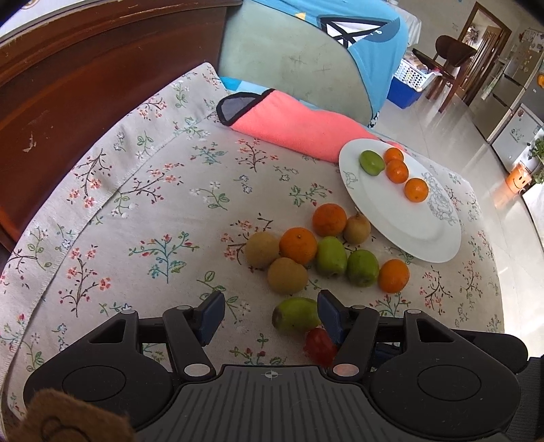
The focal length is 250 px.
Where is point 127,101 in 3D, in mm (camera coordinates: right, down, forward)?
(-166, -153, 226)

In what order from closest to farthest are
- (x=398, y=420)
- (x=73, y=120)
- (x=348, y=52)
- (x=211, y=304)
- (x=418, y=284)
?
(x=398, y=420) < (x=211, y=304) < (x=73, y=120) < (x=418, y=284) < (x=348, y=52)

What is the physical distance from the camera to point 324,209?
0.23m

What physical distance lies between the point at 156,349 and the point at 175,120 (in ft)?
0.86

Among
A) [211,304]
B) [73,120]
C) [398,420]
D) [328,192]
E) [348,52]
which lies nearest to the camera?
[398,420]

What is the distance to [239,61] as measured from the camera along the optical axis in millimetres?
400

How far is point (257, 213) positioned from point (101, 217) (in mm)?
151

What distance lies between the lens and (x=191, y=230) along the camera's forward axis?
21.1 centimetres

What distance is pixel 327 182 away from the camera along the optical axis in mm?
289

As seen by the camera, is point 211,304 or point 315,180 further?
point 315,180

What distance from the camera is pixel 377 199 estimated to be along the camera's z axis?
284mm

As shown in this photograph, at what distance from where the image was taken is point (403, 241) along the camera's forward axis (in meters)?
0.25

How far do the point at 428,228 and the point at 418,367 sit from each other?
0.937 feet

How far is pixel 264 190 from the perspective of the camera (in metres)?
0.26

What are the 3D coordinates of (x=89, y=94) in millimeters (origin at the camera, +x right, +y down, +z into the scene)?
(-176, -135, 168)

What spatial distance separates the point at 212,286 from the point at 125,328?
0.362ft

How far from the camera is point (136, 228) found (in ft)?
0.66

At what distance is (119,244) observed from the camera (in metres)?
0.19

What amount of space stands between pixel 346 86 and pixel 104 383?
48.5 cm

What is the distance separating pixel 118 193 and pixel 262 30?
0.37 metres

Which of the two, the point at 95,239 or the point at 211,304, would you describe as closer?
the point at 211,304

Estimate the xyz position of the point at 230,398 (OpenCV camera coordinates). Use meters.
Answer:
(-0.010, 0.037, 0.048)
